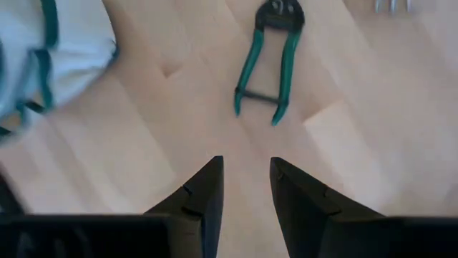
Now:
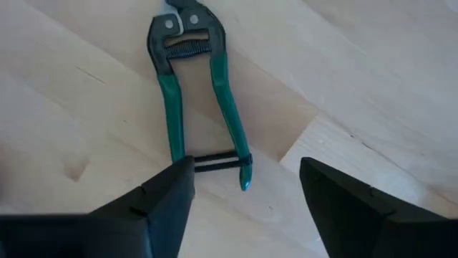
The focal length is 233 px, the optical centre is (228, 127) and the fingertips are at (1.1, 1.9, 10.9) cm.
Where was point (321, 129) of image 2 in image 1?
[339, 110]
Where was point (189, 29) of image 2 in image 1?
[284, 13]
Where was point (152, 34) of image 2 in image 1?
[262, 7]
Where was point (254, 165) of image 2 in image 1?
[287, 111]
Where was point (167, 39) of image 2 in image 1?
[269, 13]
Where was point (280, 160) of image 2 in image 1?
[303, 121]
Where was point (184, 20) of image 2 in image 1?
[284, 7]
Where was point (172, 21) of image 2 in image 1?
[277, 4]
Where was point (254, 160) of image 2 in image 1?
[288, 108]
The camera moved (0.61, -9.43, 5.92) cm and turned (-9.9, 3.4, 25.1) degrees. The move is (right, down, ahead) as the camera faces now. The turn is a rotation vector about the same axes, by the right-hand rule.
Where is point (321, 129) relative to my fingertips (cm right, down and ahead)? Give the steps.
In image 1: (339, 110)
Lens distortion: small
With the camera's turn undone = (339, 110) rotated by (9.9, -3.4, -25.1) degrees = (301, 27)
Shift in y = 27 - 129 = -102 px
Pixels from centre = 27 - 127 = -100 px
Depth = (focal length * move down - pixels from centre * move ahead) / shift = (233 * (-9.43) - (-100) * 5.92) / (-102) = (-2197.19 - (-592)) / (-102) = -1605.19 / (-102) = 15.7 cm
Right of the camera = (x - centre x) * depth / focal length = (321 - 228) * 15.7 / 233 = 6.3 cm
Down from the camera = (y - centre y) * depth / focal length = (129 - 127) * 15.7 / 233 = 0.1 cm
From the fingertips = (right, down, depth) - fingertips = (6.3, 0.1, 15.7) - (1.1, 1.9, 10.9) = (5.2, -1.8, 4.8) cm
Between the fingers? no
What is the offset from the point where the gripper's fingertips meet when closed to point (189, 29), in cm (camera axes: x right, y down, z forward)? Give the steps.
In image 1: (284, 13)
Lens distortion: small
With the camera's turn undone = (284, 13) rotated by (9.9, -3.4, -25.1) degrees = (207, -52)
Shift in y = -52 - 29 = -81 px
Pixels from centre = -52 - 127 = -179 px
Depth = (focal length * move down - pixels from centre * move ahead) / shift = (233 * (-9.43) - (-179) * 5.92) / (-81) = (-2197.19 - (-1059.68)) / (-81) = -1137.51 / (-81) = 14.0 cm
Right of the camera = (x - centre x) * depth / focal length = (189 - 228) * 14.0 / 233 = -2.3 cm
Down from the camera = (y - centre y) * depth / focal length = (29 - 127) * 14.0 / 233 = -5.9 cm
From the fingertips = (right, down, depth) - fingertips = (-2.3, -5.9, 14.0) - (1.1, 1.9, 10.9) = (-3.4, -7.8, 3.1) cm
Between the fingers? no
